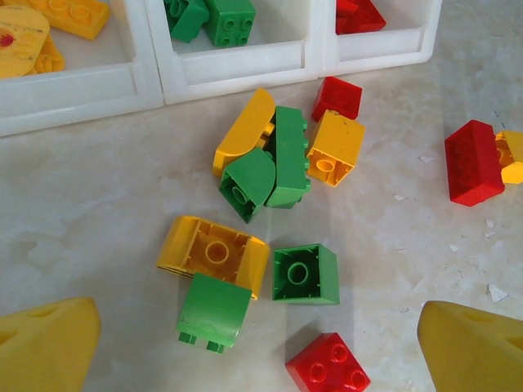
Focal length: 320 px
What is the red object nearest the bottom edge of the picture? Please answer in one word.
Brick

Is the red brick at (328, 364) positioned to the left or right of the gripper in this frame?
Right

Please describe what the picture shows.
Red, green and yellow toy bricks lie scattered on a pale, marbled surface in front of white containers holding more bricks, with two yellow gripper fingers visible at the lower edges.

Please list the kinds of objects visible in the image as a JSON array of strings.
["red toy bricks", "green toy bricks", "yellow toy bricks", "white containers", "yellow gripper fingers"]

